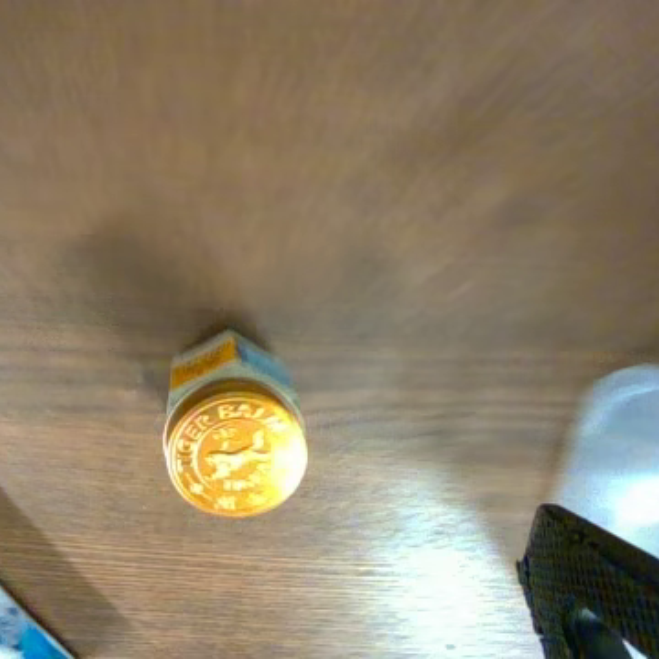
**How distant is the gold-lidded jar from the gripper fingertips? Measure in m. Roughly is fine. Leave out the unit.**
0.08

